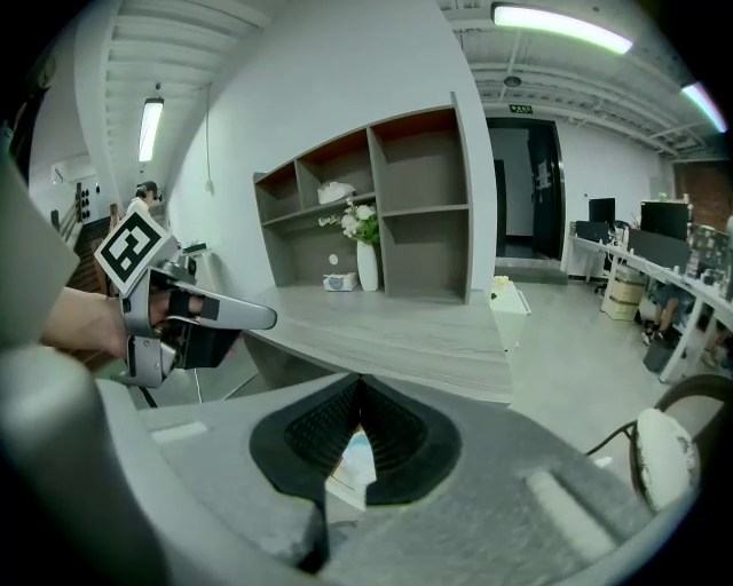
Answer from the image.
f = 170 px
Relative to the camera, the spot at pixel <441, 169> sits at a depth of 456 mm.
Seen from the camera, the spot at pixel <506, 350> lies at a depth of 796 mm.
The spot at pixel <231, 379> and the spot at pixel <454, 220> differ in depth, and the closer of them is the spot at pixel <454, 220>.
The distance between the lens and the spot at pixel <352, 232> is 568 mm.
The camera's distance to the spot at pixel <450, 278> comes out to 576 mm.
